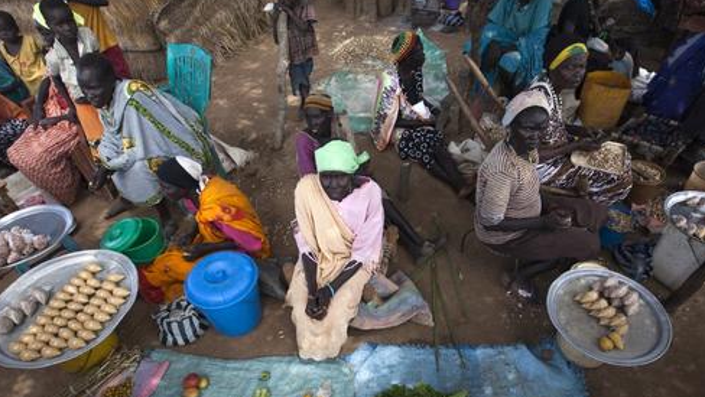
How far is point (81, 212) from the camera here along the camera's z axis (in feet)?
16.2

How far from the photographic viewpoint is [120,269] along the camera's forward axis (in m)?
3.34

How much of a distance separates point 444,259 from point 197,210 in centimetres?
240

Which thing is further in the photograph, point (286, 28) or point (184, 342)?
point (286, 28)

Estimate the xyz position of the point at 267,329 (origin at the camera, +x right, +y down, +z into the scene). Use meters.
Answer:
(-0.73, 1.13, 3.58)

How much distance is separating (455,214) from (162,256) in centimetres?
299

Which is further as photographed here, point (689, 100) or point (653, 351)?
point (689, 100)

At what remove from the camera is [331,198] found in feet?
9.97

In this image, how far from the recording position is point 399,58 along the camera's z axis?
15.0 feet

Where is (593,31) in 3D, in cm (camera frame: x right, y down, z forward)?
(322, -224, 548)

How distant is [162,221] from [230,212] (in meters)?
1.68

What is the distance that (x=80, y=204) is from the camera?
199 inches

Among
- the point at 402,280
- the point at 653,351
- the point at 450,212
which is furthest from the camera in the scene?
the point at 450,212

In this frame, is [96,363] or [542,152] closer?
[96,363]

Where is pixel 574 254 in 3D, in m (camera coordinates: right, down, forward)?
(1.81, 0.46, 3.35)

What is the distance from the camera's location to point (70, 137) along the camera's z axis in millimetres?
4657

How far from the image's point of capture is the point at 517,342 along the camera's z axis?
3371 mm

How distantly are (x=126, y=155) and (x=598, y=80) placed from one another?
530 cm

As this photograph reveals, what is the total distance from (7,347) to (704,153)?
680 cm

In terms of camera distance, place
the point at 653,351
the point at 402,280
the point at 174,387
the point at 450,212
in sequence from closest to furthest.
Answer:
the point at 653,351 < the point at 174,387 < the point at 402,280 < the point at 450,212

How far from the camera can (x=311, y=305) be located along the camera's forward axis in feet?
10.3

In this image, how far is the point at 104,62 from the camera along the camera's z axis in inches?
138

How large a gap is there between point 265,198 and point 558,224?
10.4 feet
